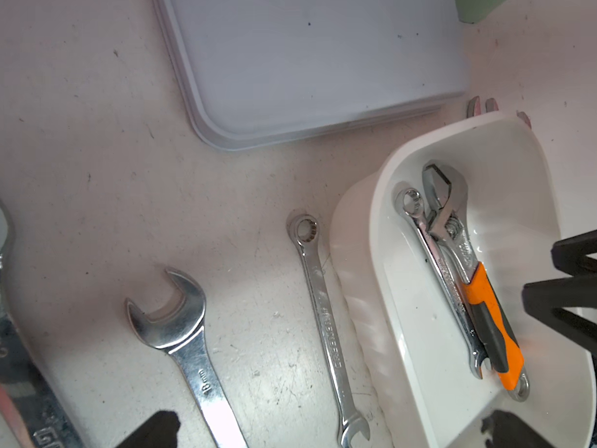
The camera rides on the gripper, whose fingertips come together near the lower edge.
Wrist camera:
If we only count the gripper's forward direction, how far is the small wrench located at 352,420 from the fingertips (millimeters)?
81
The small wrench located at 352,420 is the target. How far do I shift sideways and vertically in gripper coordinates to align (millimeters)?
right 14 and down 105
